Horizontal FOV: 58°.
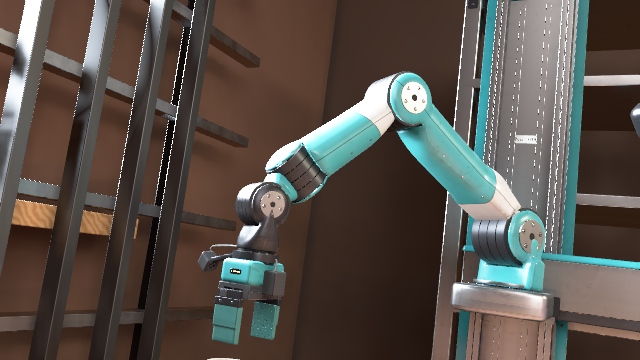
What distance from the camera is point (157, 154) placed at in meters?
1.367

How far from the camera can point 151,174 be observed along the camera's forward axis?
135.3 cm

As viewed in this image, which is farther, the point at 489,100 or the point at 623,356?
the point at 623,356

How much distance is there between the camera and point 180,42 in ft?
4.655

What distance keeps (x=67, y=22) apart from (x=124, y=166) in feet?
0.991

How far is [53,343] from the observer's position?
954 millimetres

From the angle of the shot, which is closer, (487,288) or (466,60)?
(487,288)

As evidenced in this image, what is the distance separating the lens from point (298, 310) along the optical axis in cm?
204.9

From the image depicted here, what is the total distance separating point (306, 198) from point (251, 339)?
3.384 ft

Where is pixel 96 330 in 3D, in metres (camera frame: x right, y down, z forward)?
(-0.416, 0.280, 1.074)

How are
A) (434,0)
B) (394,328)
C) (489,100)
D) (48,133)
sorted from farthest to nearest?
(434,0) > (394,328) > (489,100) > (48,133)

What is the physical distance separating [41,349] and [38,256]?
8.28 inches

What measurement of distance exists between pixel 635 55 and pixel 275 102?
109.8 cm

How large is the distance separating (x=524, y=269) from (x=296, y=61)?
3.753 feet

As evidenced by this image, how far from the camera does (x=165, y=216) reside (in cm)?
121.8

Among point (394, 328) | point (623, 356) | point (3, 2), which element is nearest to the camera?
point (3, 2)

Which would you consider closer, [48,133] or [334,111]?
[48,133]

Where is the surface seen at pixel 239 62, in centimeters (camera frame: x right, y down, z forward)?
(-21.2, -31.0, 152.1)

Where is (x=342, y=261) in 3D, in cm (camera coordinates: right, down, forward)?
(7.8, 28.4, 201.0)

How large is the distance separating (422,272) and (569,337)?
0.468 meters

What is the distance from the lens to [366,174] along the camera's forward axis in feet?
6.659

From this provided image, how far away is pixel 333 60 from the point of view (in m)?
2.169

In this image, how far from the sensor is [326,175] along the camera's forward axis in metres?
0.910
